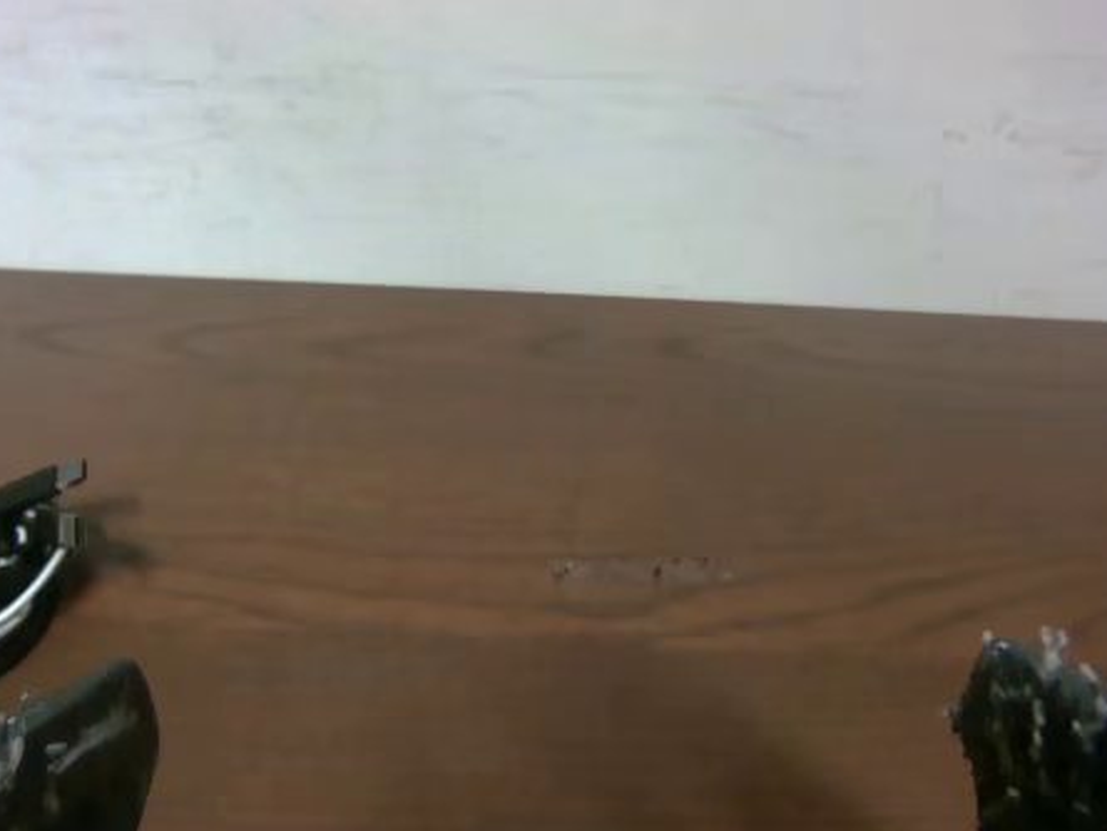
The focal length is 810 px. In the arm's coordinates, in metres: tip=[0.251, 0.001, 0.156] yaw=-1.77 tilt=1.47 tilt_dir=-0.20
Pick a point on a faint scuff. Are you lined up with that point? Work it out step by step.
Faint scuff: pixel (638, 573)
Spot straight below the gripper: below the image
Gap right in the image ≈ 0.049 m
Gap up in the image ≈ 0.218 m
Image right, in the arm's axes = (cos(yaw), sin(yaw)) = (cos(-1.77), sin(-1.77)) = (-0.198, -0.980)
Image up, in the arm's axes = (-sin(yaw), cos(yaw)) = (0.980, -0.198)
Move = gap right * image right + gap up * image up = 0.049 * (-0.198, -0.980) + 0.218 * (0.980, -0.198) = (0.204, -0.091) m
New position = tip + move = (0.251, 0.001) + (0.204, -0.091) = (0.455, -0.090) m
Distance to move = sqrt(0.204^2 + (-0.091)^2) = 0.223 m
Lined up (within 0.02 m)? 0.223 >= 0.02, so no
